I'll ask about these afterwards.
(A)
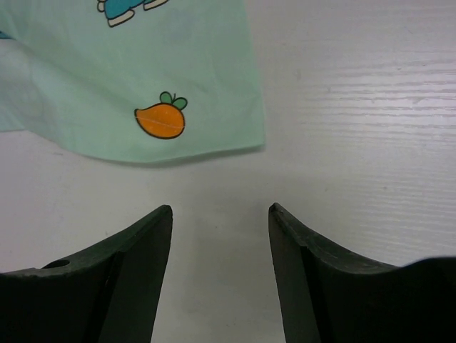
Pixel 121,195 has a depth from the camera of 8.5 inches.
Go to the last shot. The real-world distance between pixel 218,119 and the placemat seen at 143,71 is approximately 2.8 inches.
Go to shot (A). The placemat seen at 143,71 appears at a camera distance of 8.1 inches.
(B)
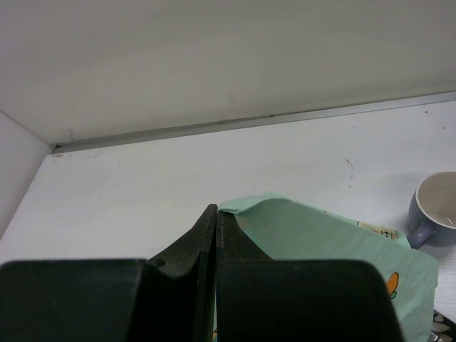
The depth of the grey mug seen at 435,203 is 15.5 inches.
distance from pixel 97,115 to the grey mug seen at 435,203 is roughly 29.1 inches
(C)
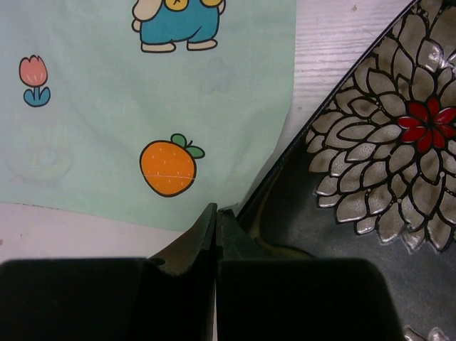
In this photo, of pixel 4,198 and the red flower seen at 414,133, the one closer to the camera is the red flower seen at 414,133.
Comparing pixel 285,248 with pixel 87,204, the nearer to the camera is pixel 285,248.
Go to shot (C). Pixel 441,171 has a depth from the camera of 6.0 inches.
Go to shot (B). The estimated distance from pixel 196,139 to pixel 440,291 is 20.9 inches.
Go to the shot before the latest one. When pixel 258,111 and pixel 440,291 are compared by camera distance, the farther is pixel 258,111.
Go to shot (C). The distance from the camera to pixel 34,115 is 8.5 inches.
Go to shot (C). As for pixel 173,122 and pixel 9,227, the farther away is pixel 9,227.
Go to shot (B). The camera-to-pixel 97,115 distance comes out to 28.4 inches.
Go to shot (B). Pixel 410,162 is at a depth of 19.1 inches.
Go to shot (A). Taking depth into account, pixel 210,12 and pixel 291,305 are 7.1 inches apart.
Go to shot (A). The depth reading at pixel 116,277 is 3.0 inches.
